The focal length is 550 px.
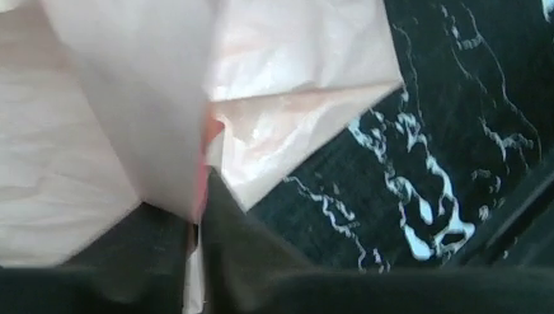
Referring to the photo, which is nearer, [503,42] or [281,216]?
[281,216]

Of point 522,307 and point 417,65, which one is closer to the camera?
point 522,307

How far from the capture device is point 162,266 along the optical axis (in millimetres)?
75

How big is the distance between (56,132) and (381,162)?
0.164 metres

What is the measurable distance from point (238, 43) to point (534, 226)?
0.786 feet

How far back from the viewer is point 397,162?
29.7 cm

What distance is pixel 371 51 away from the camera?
251 mm

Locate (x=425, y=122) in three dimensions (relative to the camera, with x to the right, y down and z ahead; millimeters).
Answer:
(76, -19, 300)

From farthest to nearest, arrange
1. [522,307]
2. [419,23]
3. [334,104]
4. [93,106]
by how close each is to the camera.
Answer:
[419,23]
[334,104]
[93,106]
[522,307]

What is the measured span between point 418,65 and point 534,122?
0.306 ft

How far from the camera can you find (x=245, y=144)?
234 mm

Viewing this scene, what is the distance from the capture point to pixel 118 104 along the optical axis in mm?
197

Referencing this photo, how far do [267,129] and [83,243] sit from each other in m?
0.091

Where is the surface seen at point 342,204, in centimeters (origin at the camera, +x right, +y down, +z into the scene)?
(3.2, 2.3, 28.6)

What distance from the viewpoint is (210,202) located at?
0.109m

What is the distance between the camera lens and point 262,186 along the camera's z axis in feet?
0.834

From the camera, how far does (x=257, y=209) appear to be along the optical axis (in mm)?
264

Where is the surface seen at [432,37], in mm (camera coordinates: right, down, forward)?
(79, -62, 290)

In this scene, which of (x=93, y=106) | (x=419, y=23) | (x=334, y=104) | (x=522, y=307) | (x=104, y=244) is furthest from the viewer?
(x=419, y=23)

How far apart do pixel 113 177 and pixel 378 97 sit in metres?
0.131

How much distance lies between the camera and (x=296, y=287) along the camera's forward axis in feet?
0.112

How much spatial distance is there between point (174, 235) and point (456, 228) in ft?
0.866
